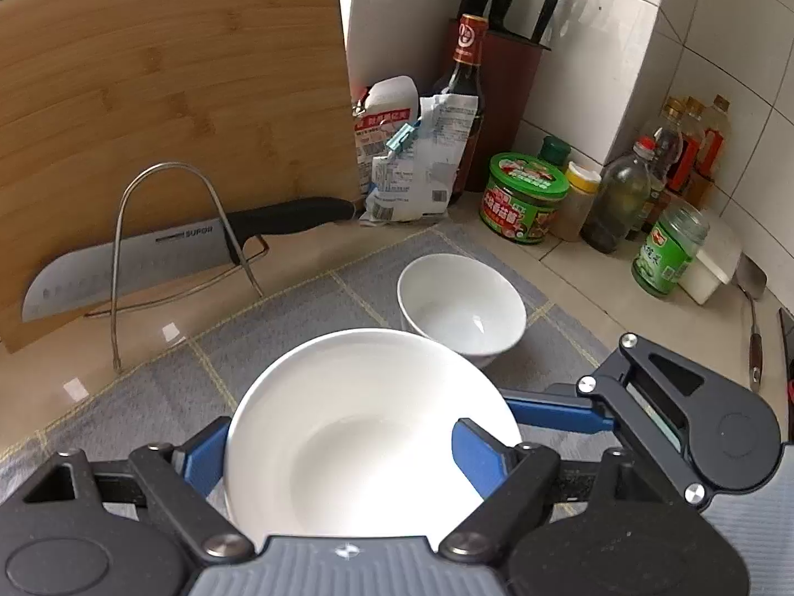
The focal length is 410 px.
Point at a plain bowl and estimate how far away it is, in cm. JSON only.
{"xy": [457, 302], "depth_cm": 36.3}
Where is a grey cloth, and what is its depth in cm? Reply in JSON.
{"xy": [171, 397], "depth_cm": 29.0}
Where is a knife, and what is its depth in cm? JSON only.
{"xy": [76, 279], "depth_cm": 24.7}
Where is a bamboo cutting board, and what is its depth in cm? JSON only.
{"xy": [73, 84], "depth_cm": 19.5}
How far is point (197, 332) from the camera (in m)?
0.333
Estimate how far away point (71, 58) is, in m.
0.185
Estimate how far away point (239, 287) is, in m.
0.372
